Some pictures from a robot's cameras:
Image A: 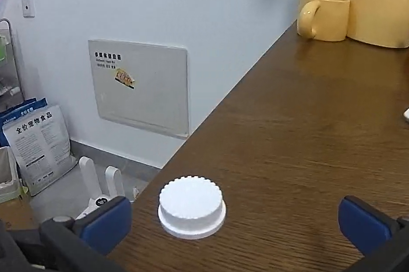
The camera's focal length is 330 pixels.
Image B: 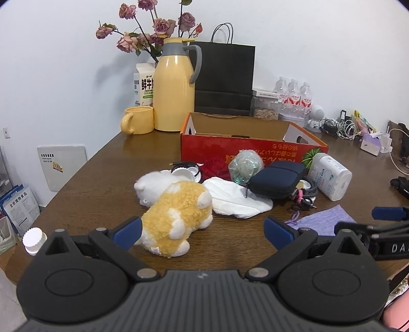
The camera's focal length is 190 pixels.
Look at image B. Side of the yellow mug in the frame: left.
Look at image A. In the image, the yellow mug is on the right.
